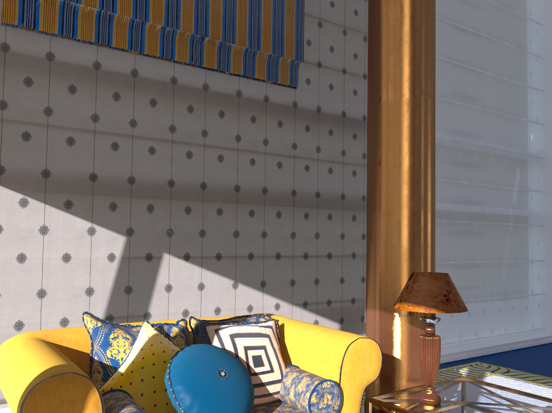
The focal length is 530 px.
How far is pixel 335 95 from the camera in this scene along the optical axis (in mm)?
5719

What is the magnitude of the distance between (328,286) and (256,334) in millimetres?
2643

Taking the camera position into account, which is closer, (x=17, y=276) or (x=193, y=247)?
(x=17, y=276)

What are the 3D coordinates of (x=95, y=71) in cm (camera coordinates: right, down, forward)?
(-144, -108, 427)

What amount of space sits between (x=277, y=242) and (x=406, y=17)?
2.39 metres

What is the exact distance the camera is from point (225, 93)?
16.2 ft

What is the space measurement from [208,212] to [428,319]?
2.30 m

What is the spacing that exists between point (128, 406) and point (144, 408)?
12.6 inches

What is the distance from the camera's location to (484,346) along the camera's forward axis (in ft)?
21.0

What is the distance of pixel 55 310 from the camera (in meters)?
4.01

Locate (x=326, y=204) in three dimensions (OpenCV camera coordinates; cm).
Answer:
(53, -2, 558)

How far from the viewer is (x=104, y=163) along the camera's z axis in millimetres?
4279

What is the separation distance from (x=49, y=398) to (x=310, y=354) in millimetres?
1457

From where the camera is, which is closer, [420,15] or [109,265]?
[420,15]

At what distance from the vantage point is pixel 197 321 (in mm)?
3059

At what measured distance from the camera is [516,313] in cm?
723

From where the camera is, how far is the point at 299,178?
539 cm

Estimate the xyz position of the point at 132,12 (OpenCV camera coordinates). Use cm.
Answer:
(-116, -157, 430)

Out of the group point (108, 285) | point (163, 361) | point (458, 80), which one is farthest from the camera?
point (458, 80)

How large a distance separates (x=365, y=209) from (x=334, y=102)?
4.03 feet

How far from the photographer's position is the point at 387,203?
3.75 metres

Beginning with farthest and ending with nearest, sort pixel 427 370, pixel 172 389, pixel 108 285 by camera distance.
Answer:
pixel 108 285
pixel 427 370
pixel 172 389

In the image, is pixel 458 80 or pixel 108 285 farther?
pixel 458 80
